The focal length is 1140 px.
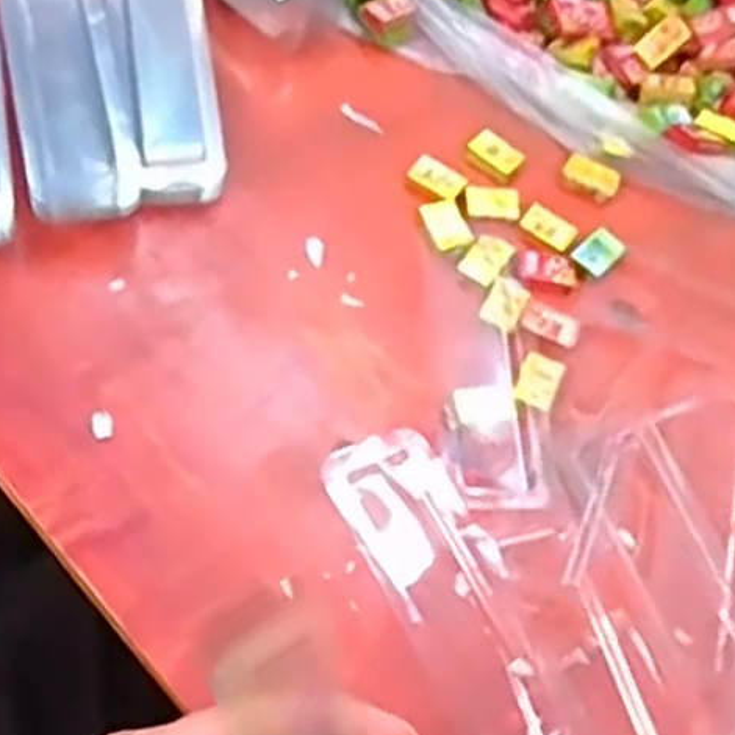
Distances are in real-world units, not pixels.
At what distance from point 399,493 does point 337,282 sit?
0.357 feet

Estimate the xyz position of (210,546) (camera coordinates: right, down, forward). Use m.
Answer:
(-0.061, 0.069, 0.437)

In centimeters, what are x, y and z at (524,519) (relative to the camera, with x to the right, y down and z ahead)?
(6.1, 6.0, 46.0)

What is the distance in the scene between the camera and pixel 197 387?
0.477 meters

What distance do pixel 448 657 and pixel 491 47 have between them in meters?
0.314

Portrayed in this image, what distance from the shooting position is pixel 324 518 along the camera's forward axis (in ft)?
1.479

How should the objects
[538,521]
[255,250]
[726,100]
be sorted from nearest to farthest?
[538,521], [255,250], [726,100]

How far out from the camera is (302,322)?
50.4cm

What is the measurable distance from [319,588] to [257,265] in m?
0.155

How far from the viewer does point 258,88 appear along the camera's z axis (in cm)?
57.8

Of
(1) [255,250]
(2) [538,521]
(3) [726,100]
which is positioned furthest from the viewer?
(3) [726,100]

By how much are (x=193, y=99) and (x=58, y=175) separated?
0.079 metres

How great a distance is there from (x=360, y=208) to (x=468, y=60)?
0.111m

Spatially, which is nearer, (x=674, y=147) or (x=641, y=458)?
(x=641, y=458)

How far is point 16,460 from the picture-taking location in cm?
44.2

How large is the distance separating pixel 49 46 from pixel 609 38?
0.951 feet

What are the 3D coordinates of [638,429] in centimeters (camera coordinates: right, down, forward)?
(11.2, 2.5, 48.4)

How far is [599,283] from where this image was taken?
1.753ft

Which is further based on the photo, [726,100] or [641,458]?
[726,100]

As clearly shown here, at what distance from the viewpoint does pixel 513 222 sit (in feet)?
1.784

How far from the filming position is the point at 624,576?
1.510 feet

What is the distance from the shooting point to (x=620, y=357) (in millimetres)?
516
